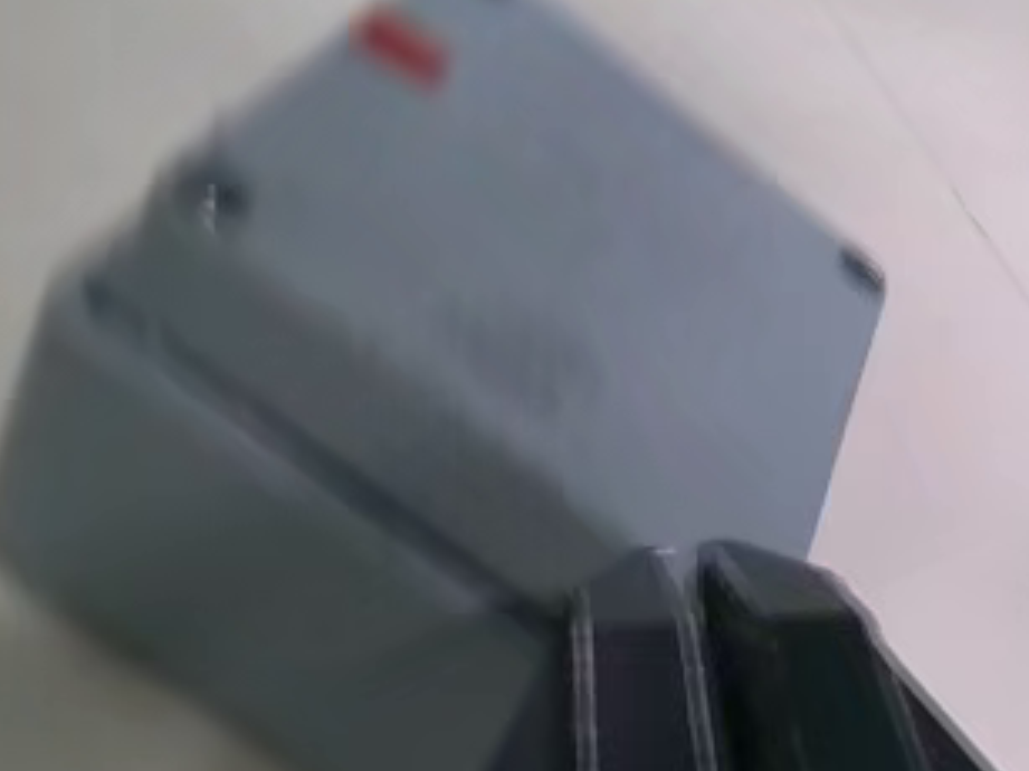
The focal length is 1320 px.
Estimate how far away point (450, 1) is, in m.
0.152
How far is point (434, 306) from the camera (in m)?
0.117
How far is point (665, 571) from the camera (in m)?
0.098
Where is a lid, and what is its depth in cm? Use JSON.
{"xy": [501, 296], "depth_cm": 12.4}
